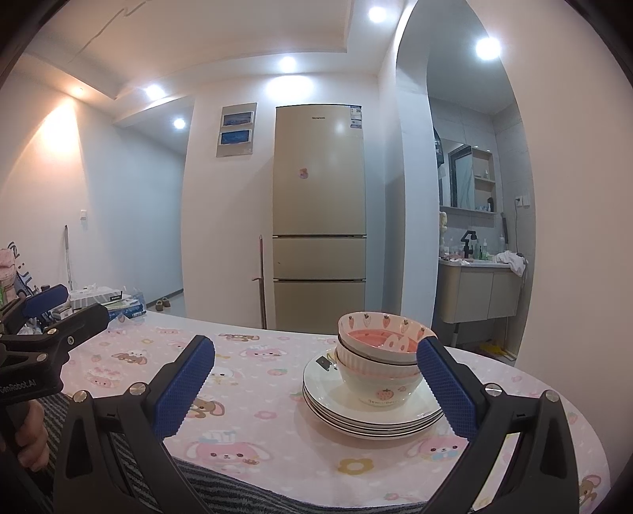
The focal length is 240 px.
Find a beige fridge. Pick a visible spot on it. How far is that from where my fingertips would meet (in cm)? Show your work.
Where the fingertips would meet: at (318, 333), depth: about 12.9 cm
Beige fridge: at (319, 234), depth: about 133.2 cm
Forward = object depth - fingertip depth = 133.2 - 12.9 = 120.3 cm
Right of the fingertips: about 1.9 cm
Down from the fingertips: about -21.0 cm
Straight-line distance = sqrt(forward^2 + right^2 + down^2) = sqrt(120.3^2 + 1.9^2 + (-21.0)^2) = 122.1 cm
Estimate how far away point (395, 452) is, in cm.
19.9
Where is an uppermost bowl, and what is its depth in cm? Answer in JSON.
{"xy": [379, 336], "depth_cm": 32.8}
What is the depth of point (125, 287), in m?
2.31
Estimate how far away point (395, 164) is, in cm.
150.3
